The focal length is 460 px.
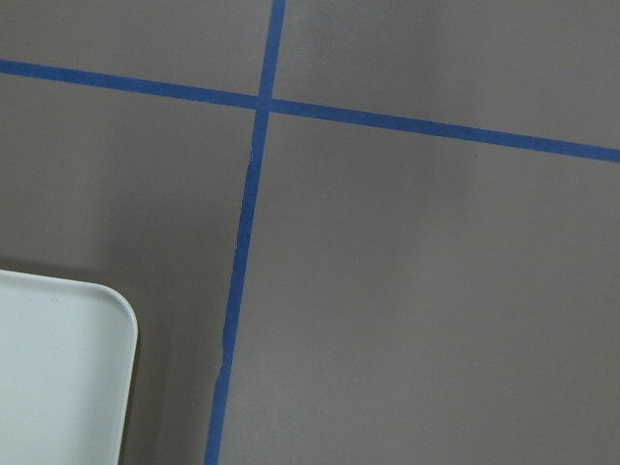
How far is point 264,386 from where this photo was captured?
338 millimetres

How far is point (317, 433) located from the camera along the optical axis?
33.9cm

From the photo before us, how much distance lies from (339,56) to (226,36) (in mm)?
86

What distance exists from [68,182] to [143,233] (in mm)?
67

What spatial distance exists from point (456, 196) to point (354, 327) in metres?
0.125

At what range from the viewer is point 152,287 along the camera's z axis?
1.108ft

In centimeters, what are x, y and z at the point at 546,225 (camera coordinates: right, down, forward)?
(18.0, -0.5, 34.8)

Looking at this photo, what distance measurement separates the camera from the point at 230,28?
343mm

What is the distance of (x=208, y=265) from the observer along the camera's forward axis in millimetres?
339

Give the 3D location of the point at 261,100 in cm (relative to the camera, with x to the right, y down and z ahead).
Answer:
(-3.7, -10.0, 34.3)

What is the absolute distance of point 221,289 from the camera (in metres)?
0.339

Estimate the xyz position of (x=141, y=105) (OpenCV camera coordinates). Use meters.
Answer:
(-0.126, -0.095, 0.340)

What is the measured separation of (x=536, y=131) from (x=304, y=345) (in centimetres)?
24.0

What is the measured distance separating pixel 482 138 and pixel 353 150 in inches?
3.88

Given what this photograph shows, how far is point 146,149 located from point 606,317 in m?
0.372

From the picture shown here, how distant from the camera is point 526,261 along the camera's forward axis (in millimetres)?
347

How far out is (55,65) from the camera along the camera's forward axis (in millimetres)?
339

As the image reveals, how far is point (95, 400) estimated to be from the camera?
0.331 metres
